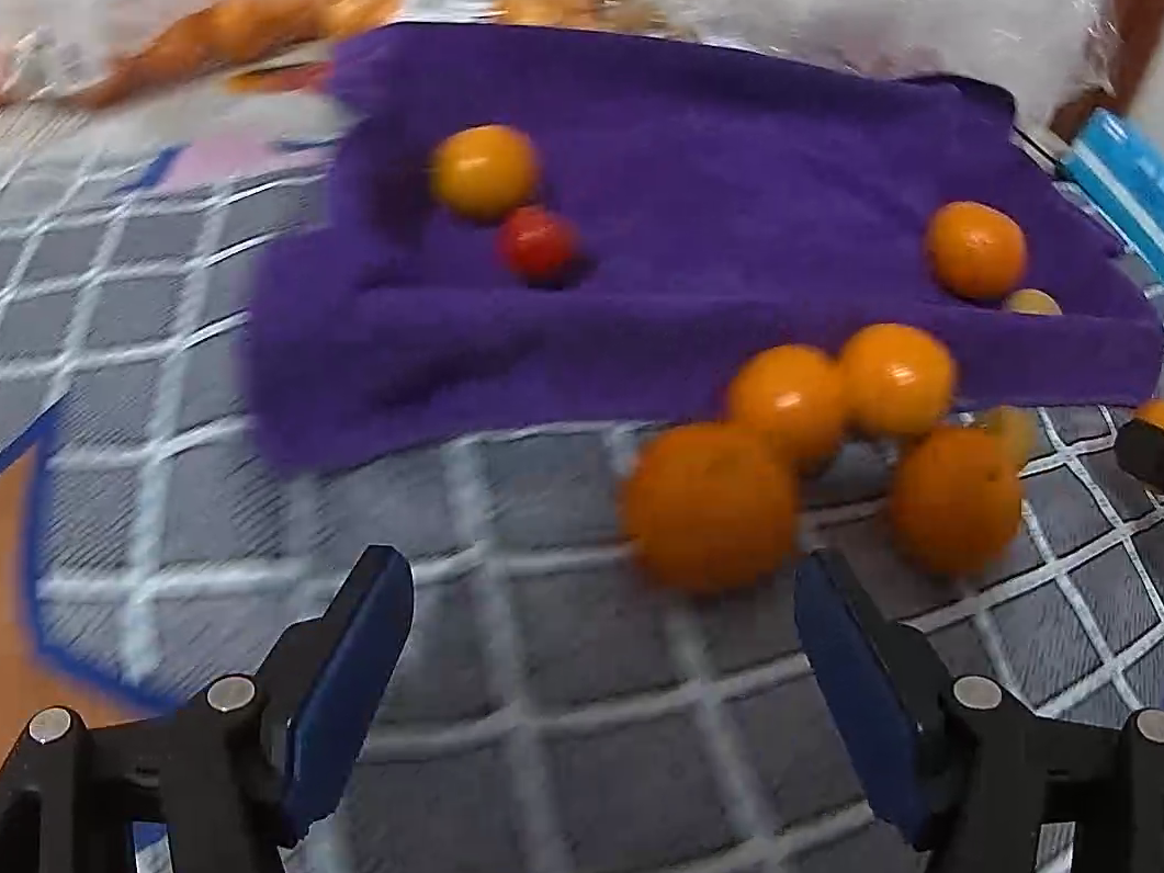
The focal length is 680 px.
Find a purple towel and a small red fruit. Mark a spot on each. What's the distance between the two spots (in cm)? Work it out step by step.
Purple towel: at (753, 203), depth ~ 27.1 cm
Small red fruit: at (539, 242), depth ~ 19.5 cm
Offset in the image plane ~ 8.8 cm
Depth offset = 27.1 - 19.5 = 7.6 cm
Straight-line distance = sqrt(offset in the image plane**2 + depth offset**2) = sqrt(8.8**2 + 7.6**2) = 11.6 cm
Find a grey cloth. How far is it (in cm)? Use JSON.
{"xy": [606, 827], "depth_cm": 10.8}
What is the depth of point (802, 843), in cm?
10.9
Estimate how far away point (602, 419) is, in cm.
17.8
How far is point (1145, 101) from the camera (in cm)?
49.0
